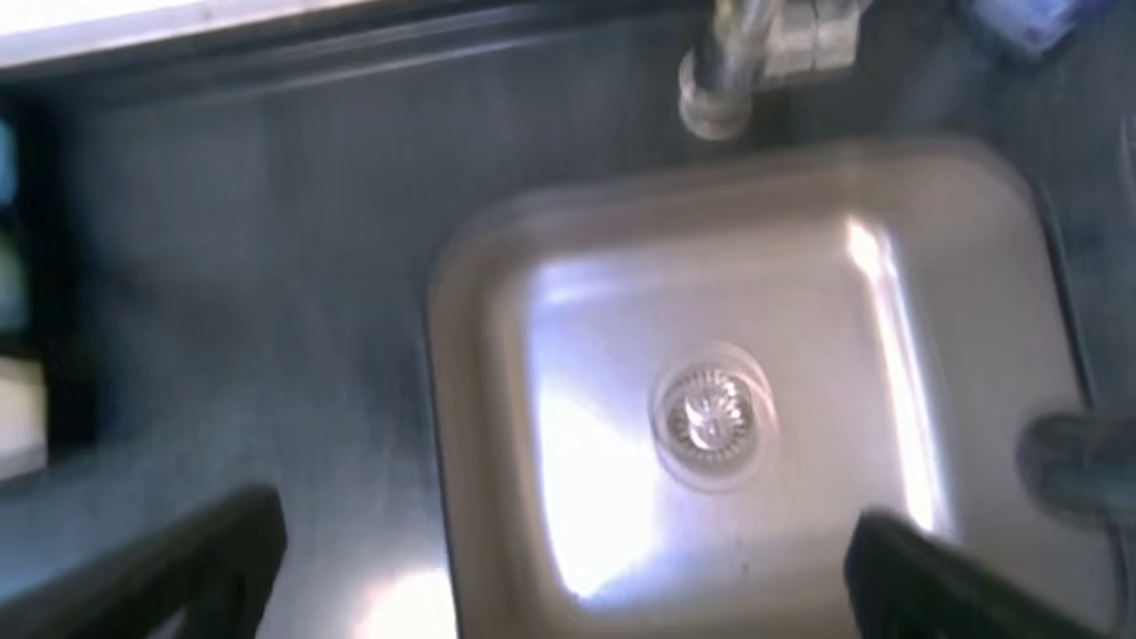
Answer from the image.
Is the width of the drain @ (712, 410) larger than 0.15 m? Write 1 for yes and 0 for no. 0
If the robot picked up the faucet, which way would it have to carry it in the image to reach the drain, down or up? Down
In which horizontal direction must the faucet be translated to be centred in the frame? Left
